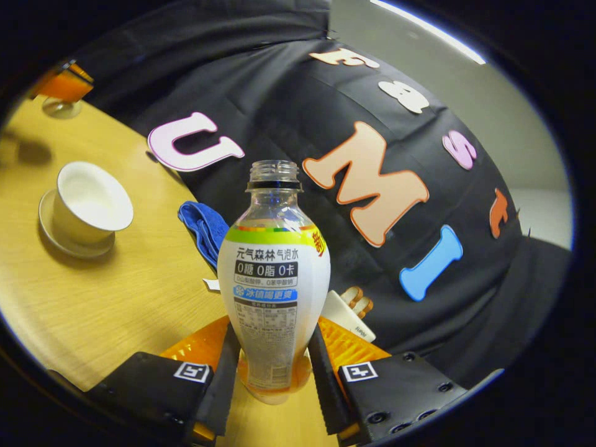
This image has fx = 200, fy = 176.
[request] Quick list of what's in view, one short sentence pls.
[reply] A plastic bottle between the gripper jaws, a white cup and saucer, a glass with orange contents, a blue cloth, and colorful letters on a black backdrop.
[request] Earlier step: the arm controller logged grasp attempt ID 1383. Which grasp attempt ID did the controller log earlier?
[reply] The controller logged grasp attempt ID 1383.
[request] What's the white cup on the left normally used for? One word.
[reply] Drinking
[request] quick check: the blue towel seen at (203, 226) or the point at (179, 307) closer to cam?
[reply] the point at (179, 307)
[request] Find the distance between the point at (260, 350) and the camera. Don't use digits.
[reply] nine centimetres
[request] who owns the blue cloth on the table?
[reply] Can't tell from the photo.
